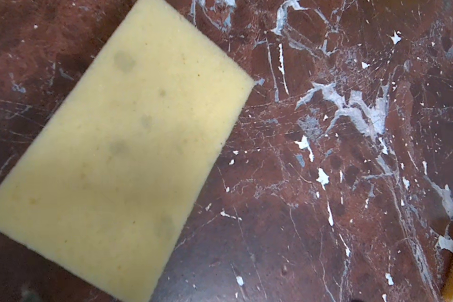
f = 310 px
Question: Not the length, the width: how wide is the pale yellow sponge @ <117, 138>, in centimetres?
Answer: 6.9

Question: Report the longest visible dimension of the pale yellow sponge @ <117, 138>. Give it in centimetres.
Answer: 11.5

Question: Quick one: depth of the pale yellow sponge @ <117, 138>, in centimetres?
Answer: 13.2

